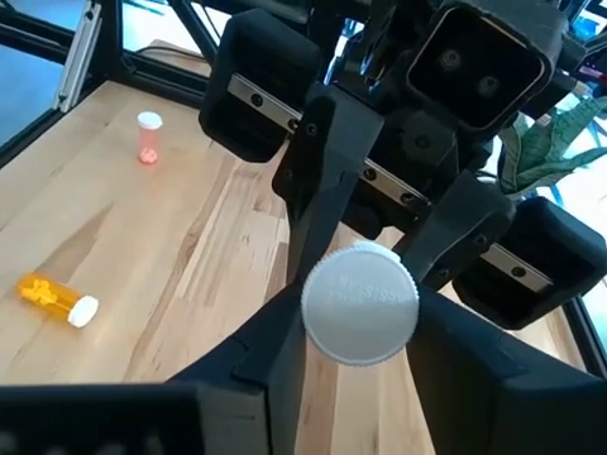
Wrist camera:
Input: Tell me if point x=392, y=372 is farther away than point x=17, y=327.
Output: Yep.
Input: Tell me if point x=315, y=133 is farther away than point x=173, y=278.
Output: Nope.
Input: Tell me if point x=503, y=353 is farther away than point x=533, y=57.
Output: Nope.
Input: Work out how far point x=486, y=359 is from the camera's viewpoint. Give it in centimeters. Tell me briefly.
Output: In camera coordinates, point x=486, y=359 has a depth of 6.4 centimeters.
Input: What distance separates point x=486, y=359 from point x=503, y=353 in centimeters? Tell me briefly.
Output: In the real scene, point x=486, y=359 and point x=503, y=353 are separated by 0.4 centimeters, point to point.
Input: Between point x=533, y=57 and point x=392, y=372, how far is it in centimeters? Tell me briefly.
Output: The straight-line distance between point x=392, y=372 and point x=533, y=57 is 33.8 centimeters.
